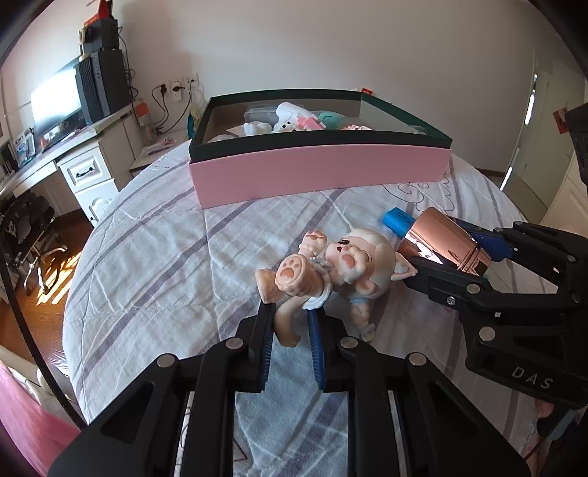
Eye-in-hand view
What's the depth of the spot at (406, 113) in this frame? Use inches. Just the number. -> 10.1
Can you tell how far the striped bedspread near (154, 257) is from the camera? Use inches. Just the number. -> 5.8
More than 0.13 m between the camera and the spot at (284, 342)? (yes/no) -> No
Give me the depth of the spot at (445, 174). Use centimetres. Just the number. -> 24.4
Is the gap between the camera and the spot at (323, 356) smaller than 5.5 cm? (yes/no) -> No
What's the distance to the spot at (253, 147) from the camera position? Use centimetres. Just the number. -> 16.5
